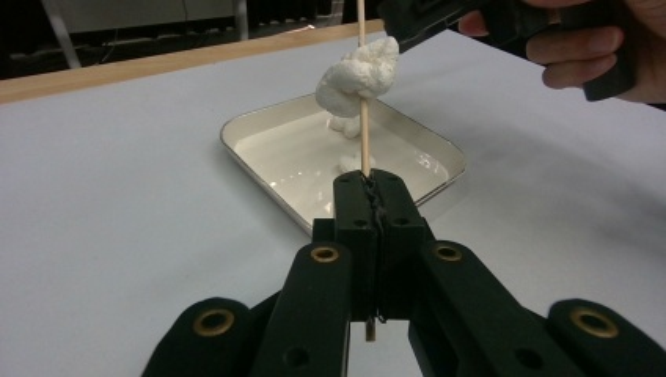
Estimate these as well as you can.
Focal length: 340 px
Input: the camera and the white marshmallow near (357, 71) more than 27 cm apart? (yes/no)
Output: no
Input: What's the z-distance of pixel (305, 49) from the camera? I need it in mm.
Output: 447 mm
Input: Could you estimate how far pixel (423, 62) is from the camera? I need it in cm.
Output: 45.2 cm
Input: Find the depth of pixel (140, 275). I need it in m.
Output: 0.183 m
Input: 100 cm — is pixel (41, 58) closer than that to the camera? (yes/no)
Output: no
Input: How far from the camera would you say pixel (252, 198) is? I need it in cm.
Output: 23.5 cm
